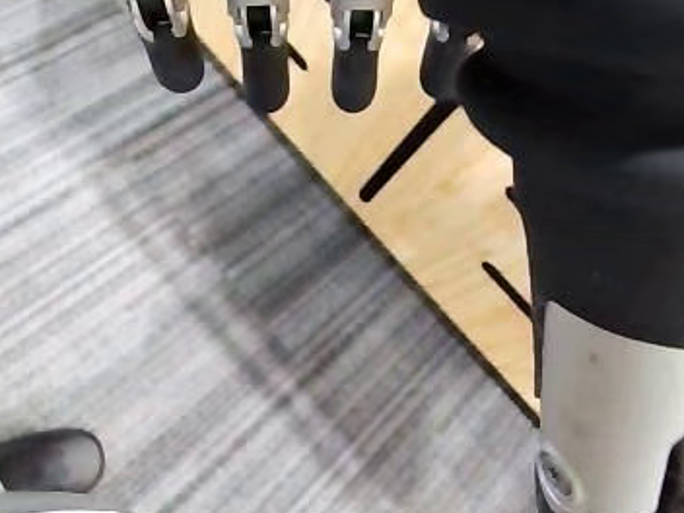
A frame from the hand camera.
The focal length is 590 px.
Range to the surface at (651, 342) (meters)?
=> ~0.075 m
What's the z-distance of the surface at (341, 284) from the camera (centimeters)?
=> ~67.8 cm
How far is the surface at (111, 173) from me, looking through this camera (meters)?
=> ~0.637 m
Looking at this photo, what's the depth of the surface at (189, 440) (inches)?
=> ~22.5 in
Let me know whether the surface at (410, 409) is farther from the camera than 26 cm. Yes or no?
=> Yes
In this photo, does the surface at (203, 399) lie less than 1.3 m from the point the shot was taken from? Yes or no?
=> Yes
